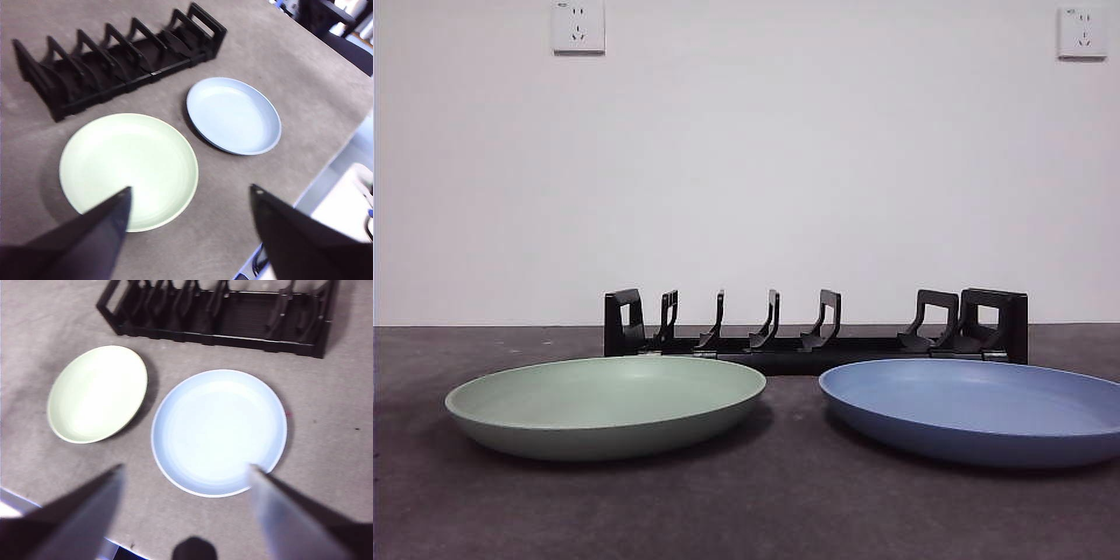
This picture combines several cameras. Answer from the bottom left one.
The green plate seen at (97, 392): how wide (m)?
0.200m

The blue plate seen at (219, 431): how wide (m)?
0.201m

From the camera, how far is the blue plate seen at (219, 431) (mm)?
405mm

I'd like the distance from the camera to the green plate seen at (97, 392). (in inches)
19.8in

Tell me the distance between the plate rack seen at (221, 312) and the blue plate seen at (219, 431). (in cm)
23.0cm

